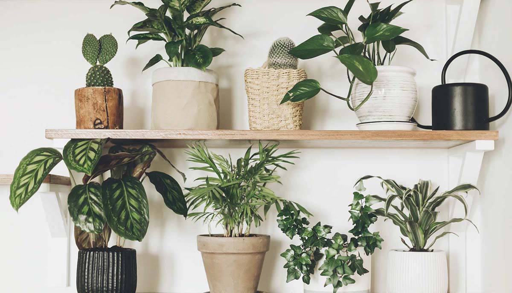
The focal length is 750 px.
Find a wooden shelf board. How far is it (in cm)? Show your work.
Pixel: (291, 138)
Edge pixels: (45, 135), (497, 138)
Span in the image = √((497 − 45)² + (138 − 135)²) = 452 px
True span ≈ 97.5 cm
Distance from the camera = focal length × true span / span in the image = 750 × 97.5 / 452 = 161.8 cm
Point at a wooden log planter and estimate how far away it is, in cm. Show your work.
Pixel: (99, 108)
Edge pixels: (74, 105), (122, 110)
Span in the image = √((122 − 74)² + (110 − 105)²) = 48 px
True span ≈ 10.5 cm
Distance from the camera = focal length × true span / span in the image = 750 × 10.5 / 48 = 164.1 cm
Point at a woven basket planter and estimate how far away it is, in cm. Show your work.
Pixel: (271, 99)
Edge pixels: (267, 68), (278, 130)
Span in the image = √((278 − 267)² + (130 − 68)²) = 63 px
True span ≈ 13.8 cm
Distance from the camera = focal length × true span / span in the image = 750 × 13.8 / 63 = 164.3 cm
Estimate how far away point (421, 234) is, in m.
1.676
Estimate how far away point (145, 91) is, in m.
1.859
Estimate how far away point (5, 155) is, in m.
1.835
